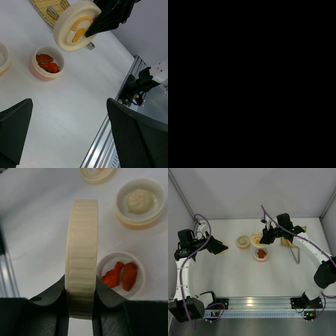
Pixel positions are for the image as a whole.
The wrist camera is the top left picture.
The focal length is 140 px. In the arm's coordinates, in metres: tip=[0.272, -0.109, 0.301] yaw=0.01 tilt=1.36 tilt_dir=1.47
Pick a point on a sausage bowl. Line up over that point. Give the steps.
Sausage bowl: at (39, 74)
Going straight down, the gripper lands at: (22, 132)
Offset right in the image: about 0.024 m
Offset up in the image: about 0.174 m
Image right, in the arm's axes = (cos(yaw), sin(yaw)) = (cos(0.01), sin(0.01)) = (1.000, 0.010)
Image up, in the arm's axes = (-sin(yaw), cos(yaw)) = (-0.010, 1.000)
Move = offset right * image right + offset up * image up = 0.024 * (1.000, 0.010) + 0.174 * (-0.010, 1.000) = (0.022, 0.174) m
Target = tip + move = (0.272, -0.109) + (0.022, 0.174) = (0.294, 0.065) m
Length of the move = sqrt(0.022^2 + 0.174^2) = 0.175 m
Lined up before moving (within 0.02 m)? 0.175 >= 0.02, so no
